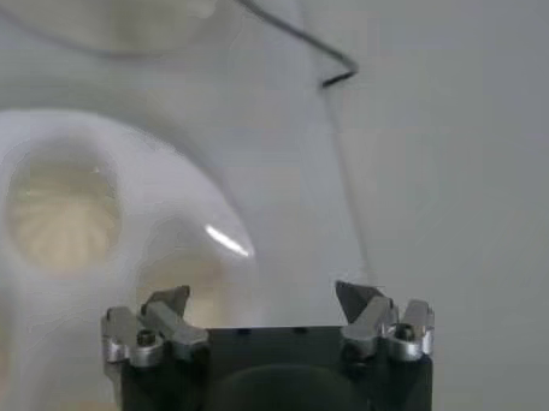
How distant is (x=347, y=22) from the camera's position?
580mm

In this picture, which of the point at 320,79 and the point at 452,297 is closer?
the point at 452,297

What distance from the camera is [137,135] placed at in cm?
33.2

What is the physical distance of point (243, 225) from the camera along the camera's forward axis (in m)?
0.404

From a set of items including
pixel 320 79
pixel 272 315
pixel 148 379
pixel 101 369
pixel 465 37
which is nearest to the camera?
pixel 148 379

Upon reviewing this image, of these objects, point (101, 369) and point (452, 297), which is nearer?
point (101, 369)

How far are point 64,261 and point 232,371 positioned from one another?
0.198 meters

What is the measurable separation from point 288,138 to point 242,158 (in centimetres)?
8.0

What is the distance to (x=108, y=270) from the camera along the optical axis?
1.006 ft

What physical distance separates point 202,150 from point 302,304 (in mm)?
192

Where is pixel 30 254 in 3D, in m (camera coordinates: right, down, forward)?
(-0.173, 0.035, 0.271)

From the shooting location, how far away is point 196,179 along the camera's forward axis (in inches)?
14.16

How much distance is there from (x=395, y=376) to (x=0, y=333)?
24.4 cm

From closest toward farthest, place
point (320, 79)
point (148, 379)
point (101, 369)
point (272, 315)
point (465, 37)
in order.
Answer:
point (148, 379) < point (101, 369) < point (272, 315) < point (465, 37) < point (320, 79)

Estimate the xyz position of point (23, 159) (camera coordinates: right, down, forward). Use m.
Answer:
(-0.182, -0.034, 0.277)

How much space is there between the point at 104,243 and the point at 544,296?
412 millimetres

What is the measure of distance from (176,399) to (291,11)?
1.836 ft

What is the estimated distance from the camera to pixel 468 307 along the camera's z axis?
1.472 feet

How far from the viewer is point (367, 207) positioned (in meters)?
0.536

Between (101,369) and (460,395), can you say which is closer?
(101,369)

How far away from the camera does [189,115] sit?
402 millimetres

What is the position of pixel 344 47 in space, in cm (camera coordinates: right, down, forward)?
(10.1, -22.9, 58.1)

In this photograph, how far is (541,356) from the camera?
1.326 feet
